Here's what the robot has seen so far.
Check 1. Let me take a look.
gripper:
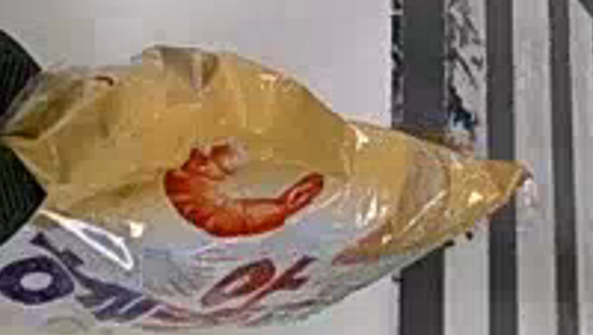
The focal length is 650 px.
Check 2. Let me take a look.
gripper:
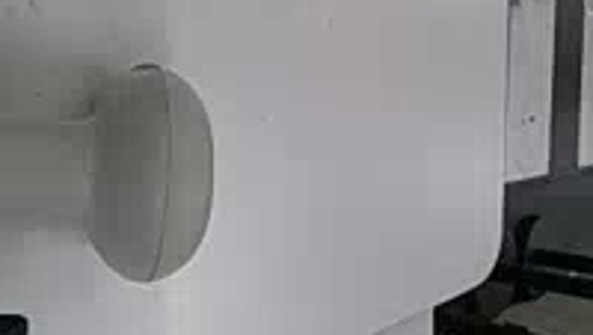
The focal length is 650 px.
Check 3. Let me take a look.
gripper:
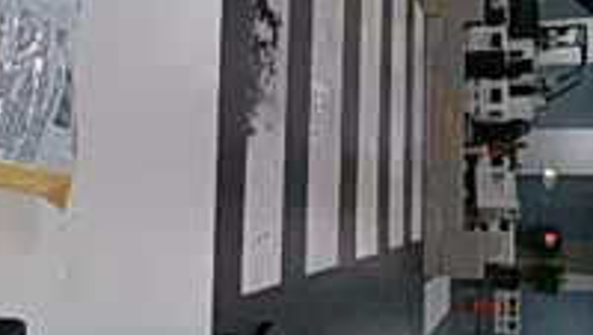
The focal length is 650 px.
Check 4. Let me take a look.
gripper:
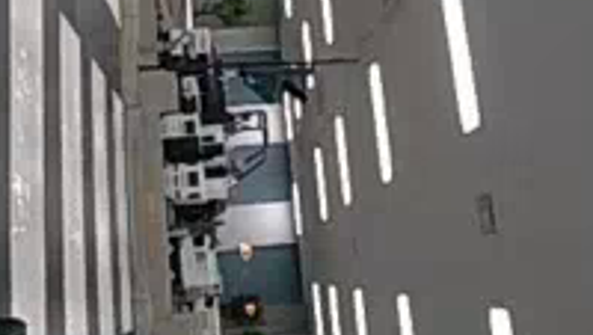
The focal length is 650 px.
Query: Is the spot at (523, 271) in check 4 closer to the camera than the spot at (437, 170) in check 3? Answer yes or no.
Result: yes
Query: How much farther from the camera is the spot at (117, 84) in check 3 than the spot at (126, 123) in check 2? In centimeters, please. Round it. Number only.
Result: 31
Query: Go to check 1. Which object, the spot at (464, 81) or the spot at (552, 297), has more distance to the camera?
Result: spot at (552, 297)
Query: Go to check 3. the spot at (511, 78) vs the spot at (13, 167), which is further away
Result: spot at (511, 78)
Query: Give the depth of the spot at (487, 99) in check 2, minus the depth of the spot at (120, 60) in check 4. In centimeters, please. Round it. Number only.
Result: -592
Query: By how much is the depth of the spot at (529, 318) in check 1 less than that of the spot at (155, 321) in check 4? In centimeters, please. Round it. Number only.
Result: 369
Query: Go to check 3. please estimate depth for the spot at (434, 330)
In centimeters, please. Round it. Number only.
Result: 714
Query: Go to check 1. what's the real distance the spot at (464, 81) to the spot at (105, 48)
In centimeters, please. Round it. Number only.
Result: 240
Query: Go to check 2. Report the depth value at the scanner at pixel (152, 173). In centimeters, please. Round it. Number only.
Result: 17
